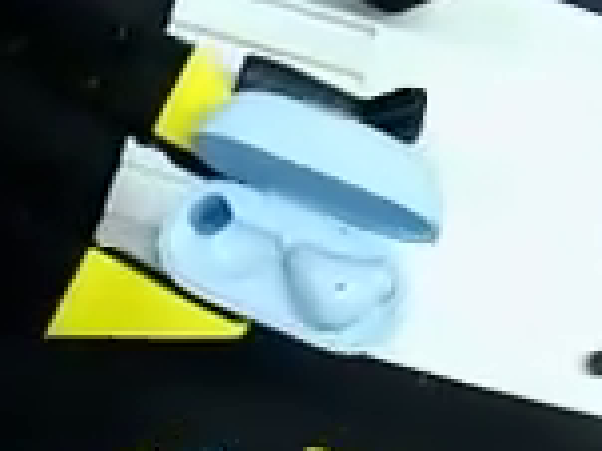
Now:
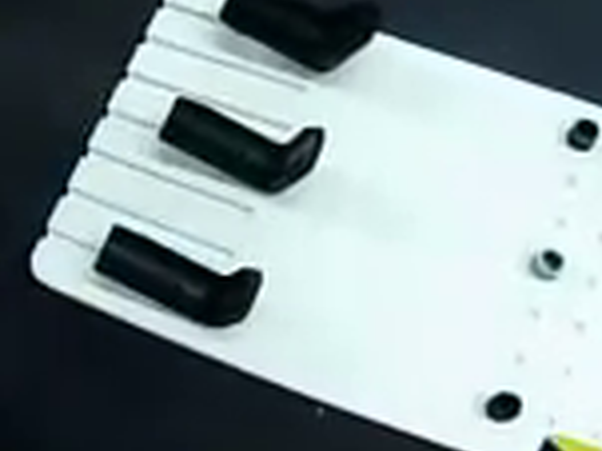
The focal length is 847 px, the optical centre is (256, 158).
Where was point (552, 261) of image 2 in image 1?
out of view
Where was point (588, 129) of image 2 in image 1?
out of view
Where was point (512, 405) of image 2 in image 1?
out of view
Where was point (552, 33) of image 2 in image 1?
out of view
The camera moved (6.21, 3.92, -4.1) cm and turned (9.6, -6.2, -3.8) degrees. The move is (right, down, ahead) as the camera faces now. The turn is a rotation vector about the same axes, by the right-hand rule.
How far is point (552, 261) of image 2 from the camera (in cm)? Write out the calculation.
Same point in image 1: out of view, so can't triangulate
Estimated depth: about 32.0 cm
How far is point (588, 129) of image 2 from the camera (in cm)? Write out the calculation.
Same point in image 1: out of view, so can't triangulate
Estimated depth: about 34.1 cm
